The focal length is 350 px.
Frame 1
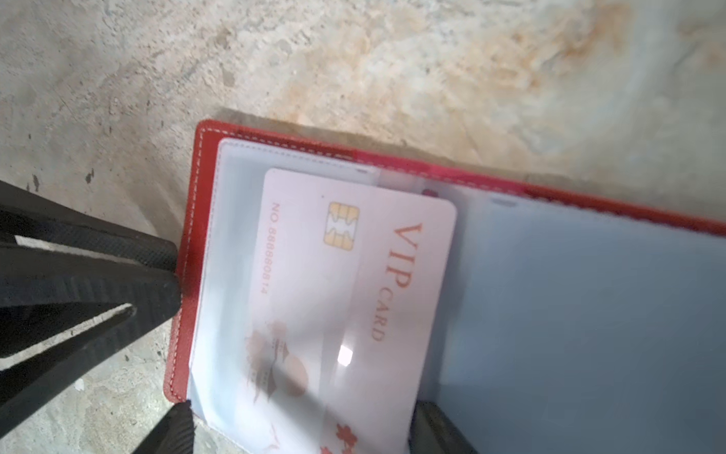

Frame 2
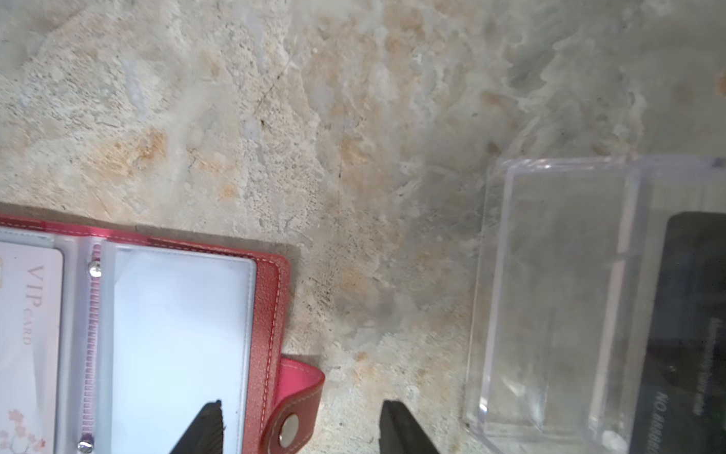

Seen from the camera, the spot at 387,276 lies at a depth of 145 mm.
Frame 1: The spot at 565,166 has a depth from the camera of 91 mm.
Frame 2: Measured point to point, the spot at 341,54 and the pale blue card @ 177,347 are 129 mm apart.
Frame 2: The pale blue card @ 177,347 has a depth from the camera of 133 mm.
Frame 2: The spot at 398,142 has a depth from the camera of 141 mm.
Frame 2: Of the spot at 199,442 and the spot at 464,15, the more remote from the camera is the spot at 464,15.
